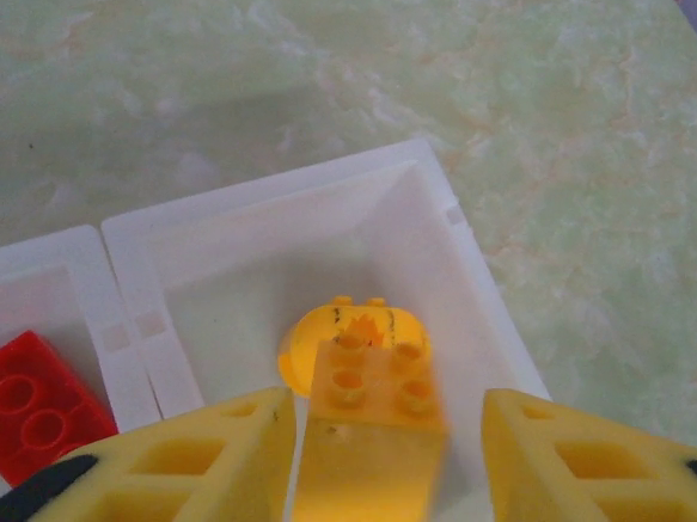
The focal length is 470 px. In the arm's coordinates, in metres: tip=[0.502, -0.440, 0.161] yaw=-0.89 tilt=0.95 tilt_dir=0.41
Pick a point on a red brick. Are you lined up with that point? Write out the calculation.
Red brick: pixel (43, 416)
Where the gripper would land, going straight down: (384, 382)
Error right in the picture ≈ -0.087 m
Error up in the picture ≈ -0.007 m
Picture right, in the arm's axes = (cos(yaw), sin(yaw)) = (cos(-0.89), sin(-0.89)) = (0.629, -0.777)
Picture up, in the arm's axes = (-sin(yaw), cos(yaw)) = (0.777, 0.629)
Move = error right · picture right + error up · picture up = -0.087 · (0.629, -0.777) + (-0.007) · (0.777, 0.629) = (-0.060, 0.063) m
New position = tip + move = (0.502, -0.440) + (-0.060, 0.063) = (0.442, -0.377) m
Length of the move = √((-0.060)² + 0.063²) = 0.087 m
Lined up (within 0.02 m)? 0.087 ≥ 0.02, so no
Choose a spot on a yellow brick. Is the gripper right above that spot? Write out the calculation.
Yellow brick: pixel (365, 433)
Where the gripper would land, going straight down: (384, 382)
Error right in the picture ≈ -0.004 m
Error up in the picture ≈ -0.010 m
Picture right, in the arm's axes = (cos(yaw), sin(yaw)) = (cos(-0.89), sin(-0.89)) = (0.629, -0.777)
Picture up, in the arm's axes = (-sin(yaw), cos(yaw)) = (0.777, 0.629)
Move = error right · picture right + error up · picture up = -0.004 · (0.629, -0.777) + (-0.010) · (0.777, 0.629) = (-0.010, -0.003) m
New position = tip + move = (0.502, -0.440) + (-0.010, -0.003) = (0.492, -0.443) m
Length of the move = √((-0.010)² + (-0.003)²) = 0.010 m
Lined up (within 0.02 m)? 0.010 < 0.02, so yes
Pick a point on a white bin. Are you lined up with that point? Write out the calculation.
White bin: pixel (436, 206)
Where the gripper would land, going straight down: (384, 382)
Error right in the picture ≈ 0.040 m
Error up in the picture ≈ 0.072 m
Picture right, in the arm's axes = (cos(yaw), sin(yaw)) = (cos(-0.89), sin(-0.89)) = (0.629, -0.777)
Picture up, in the arm's axes = (-sin(yaw), cos(yaw)) = (0.777, 0.629)
Move = error right · picture right + error up · picture up = 0.040 · (0.629, -0.777) + 0.072 · (0.777, 0.629) = (0.081, 0.014) m
New position = tip + move = (0.502, -0.440) + (0.081, 0.014) = (0.583, -0.426) m
Length of the move = √(0.081² + 0.014²) = 0.082 m
Lined up (within 0.02 m)? 0.082 ≥ 0.02, so no
